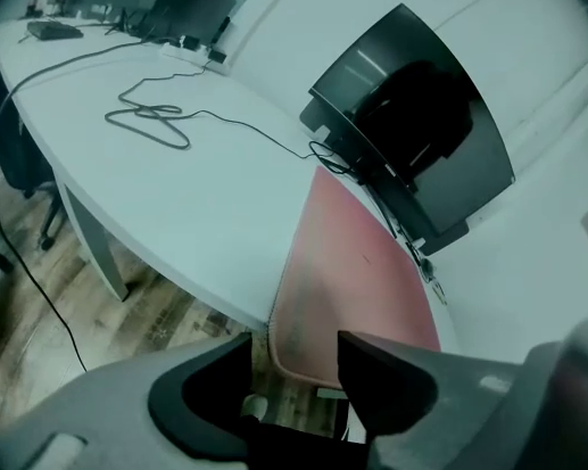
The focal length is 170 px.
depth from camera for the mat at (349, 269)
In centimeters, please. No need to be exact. Around 20 cm.
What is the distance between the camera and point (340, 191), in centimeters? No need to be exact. About 37 cm.
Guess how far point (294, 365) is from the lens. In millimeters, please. Estimated at 93 mm.
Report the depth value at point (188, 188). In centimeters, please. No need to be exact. Approximately 13 cm.
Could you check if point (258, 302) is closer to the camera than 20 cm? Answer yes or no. yes
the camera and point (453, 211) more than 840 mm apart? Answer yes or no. no
